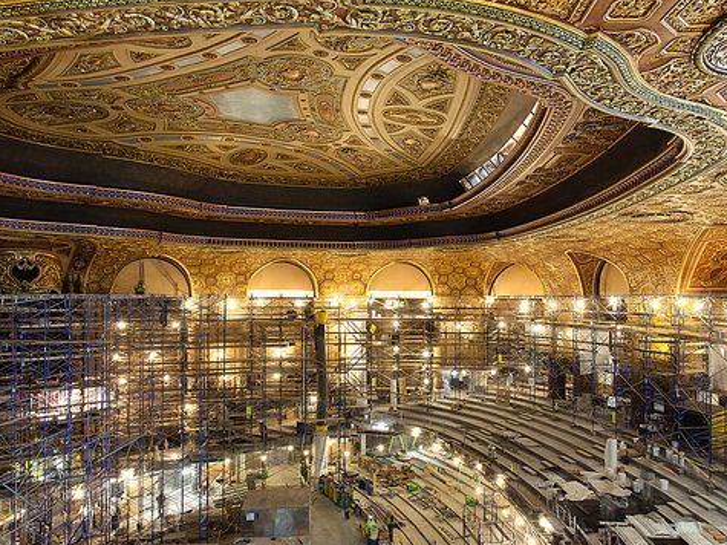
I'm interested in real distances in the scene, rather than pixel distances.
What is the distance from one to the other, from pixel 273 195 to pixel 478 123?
803cm

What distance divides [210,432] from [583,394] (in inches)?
468

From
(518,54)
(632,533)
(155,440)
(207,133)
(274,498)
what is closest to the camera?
(518,54)

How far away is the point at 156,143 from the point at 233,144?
1.88 meters

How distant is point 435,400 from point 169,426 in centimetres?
902

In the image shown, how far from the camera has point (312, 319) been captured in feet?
66.0

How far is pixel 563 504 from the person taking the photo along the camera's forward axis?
10.9 meters

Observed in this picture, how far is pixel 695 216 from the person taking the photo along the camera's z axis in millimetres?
13697

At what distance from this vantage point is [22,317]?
53.3ft

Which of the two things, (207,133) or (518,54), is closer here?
(518,54)

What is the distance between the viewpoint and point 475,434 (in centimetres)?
1688

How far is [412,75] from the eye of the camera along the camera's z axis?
11.0 m

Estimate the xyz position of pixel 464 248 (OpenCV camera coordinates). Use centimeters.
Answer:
(343, -80, 1946)

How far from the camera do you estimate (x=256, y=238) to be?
62.0 feet

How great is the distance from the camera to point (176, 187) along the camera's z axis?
1766 centimetres

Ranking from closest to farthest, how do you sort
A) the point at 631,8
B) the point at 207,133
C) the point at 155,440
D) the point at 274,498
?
the point at 631,8
the point at 274,498
the point at 207,133
the point at 155,440

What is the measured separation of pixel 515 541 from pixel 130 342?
35.0 feet

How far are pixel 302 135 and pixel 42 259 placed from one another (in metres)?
8.83

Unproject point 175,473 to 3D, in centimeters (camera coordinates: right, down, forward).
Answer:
(-505, 544, 1636)

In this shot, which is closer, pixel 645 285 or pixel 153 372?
pixel 153 372

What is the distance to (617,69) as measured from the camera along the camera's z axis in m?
5.67

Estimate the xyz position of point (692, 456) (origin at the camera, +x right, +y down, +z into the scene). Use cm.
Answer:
(711, 399, 1210)

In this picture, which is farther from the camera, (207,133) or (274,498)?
(207,133)
